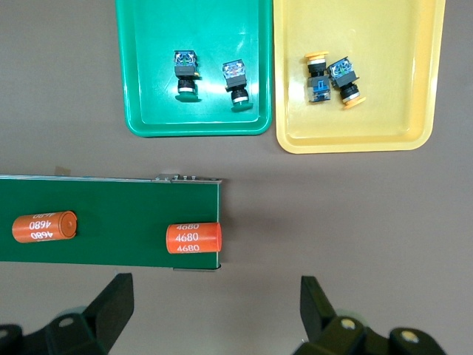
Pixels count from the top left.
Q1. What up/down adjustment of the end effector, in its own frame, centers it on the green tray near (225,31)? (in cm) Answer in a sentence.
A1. For the arm to point straight at the green tray near (225,31), its up/down shift in the end effector's frame is 27.1 centimetres up.

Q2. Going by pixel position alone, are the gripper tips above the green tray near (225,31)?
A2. No.

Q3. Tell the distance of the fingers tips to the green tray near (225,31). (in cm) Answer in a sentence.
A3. From the end effector fingertips to the green tray near (225,31) it is 44.6 centimetres.

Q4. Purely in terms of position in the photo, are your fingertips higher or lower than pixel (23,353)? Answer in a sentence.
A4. The fingertips are higher in the photo.

